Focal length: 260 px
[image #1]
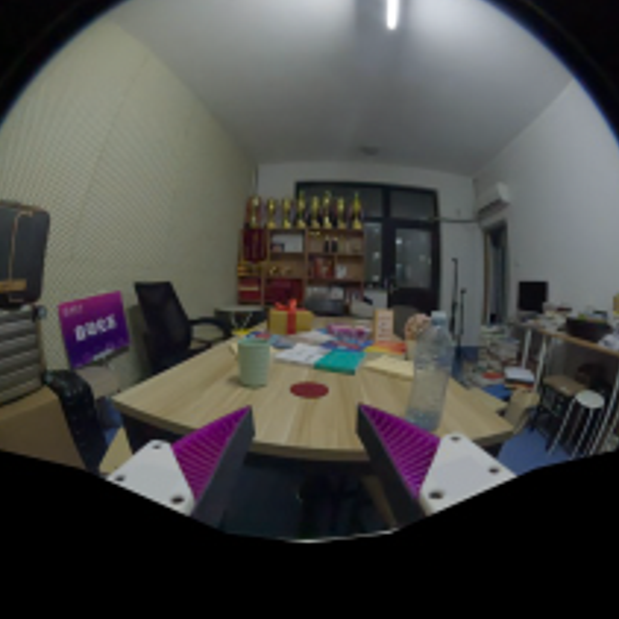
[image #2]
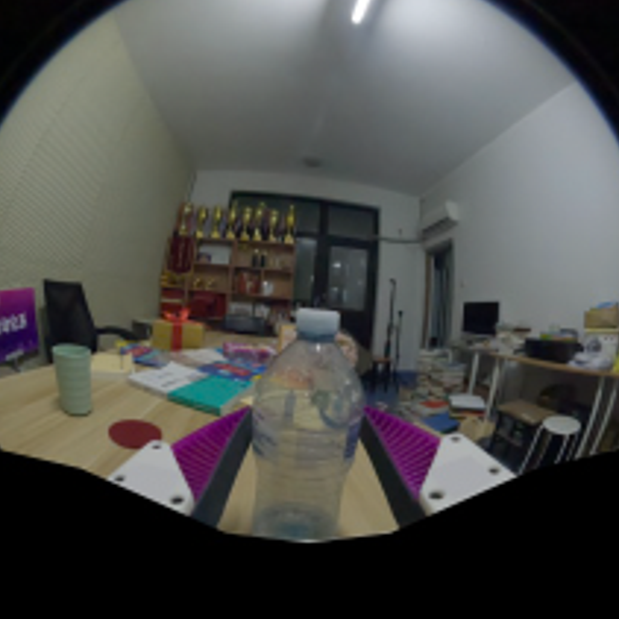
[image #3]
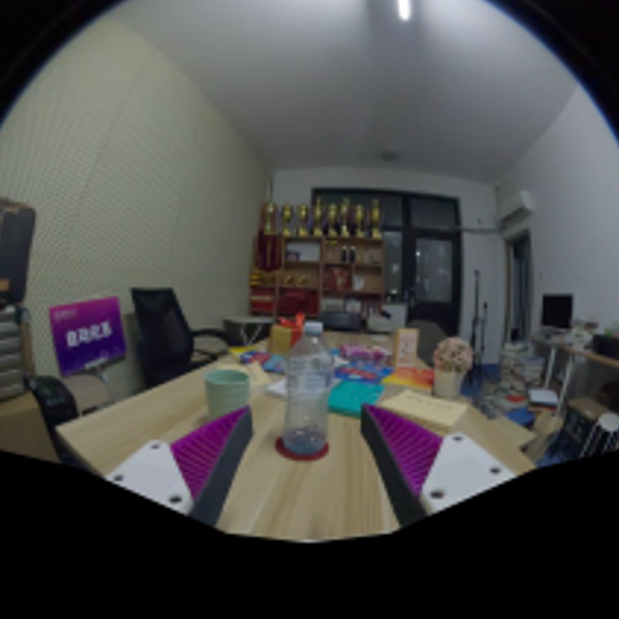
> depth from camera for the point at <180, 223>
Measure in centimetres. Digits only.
202
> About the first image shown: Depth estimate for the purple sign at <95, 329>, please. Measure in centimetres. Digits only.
123
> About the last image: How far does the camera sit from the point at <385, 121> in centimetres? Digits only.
222
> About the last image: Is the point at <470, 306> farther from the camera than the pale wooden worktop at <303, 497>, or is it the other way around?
point at <470, 306>
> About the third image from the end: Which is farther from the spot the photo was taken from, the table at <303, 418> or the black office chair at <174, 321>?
black office chair
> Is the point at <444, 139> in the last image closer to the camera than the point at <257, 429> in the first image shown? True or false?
false
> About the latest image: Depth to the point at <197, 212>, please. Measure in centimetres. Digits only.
225
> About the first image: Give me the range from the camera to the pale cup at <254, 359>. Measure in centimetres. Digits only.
59
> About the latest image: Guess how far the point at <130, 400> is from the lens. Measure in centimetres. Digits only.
45
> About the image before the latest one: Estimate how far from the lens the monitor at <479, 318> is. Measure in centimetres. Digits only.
231
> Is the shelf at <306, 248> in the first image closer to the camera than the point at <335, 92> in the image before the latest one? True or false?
false
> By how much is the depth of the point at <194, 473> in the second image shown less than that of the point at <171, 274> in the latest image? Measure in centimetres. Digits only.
195
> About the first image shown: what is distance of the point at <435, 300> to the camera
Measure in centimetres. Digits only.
377
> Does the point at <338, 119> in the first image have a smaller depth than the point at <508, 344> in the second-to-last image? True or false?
false
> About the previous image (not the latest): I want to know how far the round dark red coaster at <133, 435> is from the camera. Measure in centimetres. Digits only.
28
